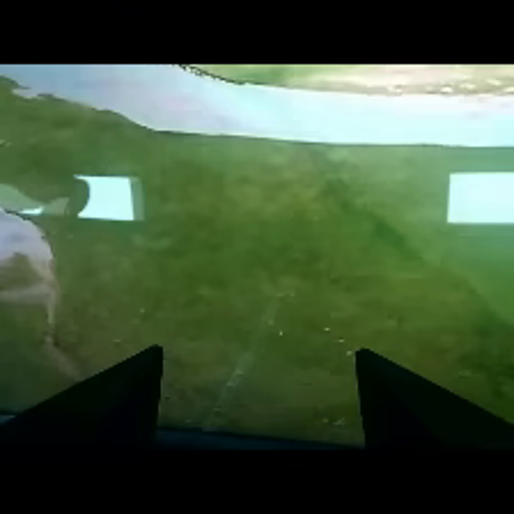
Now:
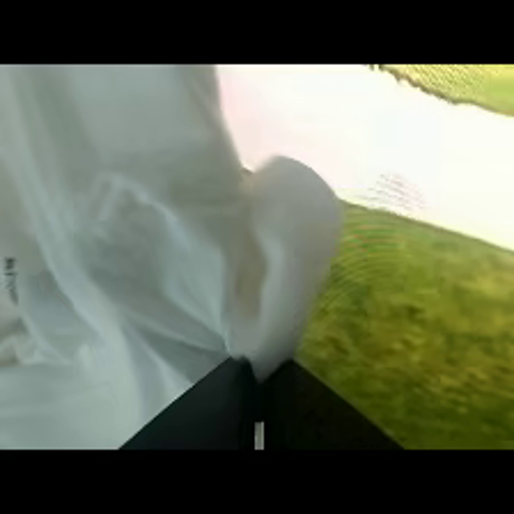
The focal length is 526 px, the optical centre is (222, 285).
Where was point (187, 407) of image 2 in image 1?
on the gripper
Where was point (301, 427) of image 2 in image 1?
on the gripper
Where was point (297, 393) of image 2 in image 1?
on the gripper
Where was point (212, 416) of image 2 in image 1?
on the gripper
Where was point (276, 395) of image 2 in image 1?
on the gripper
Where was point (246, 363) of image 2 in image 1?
on the gripper
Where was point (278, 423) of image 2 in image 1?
on the gripper
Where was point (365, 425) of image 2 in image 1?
on the gripper
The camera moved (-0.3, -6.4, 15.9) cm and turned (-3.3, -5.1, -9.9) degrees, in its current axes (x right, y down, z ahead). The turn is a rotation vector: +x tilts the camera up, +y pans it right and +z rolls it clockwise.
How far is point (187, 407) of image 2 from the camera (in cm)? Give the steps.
In image 1: it moves with the camera, so can't triangulate
Depth ~ 11.7 cm
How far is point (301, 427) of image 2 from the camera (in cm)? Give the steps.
In image 1: it moves with the camera, so can't triangulate
Depth ~ 11.2 cm
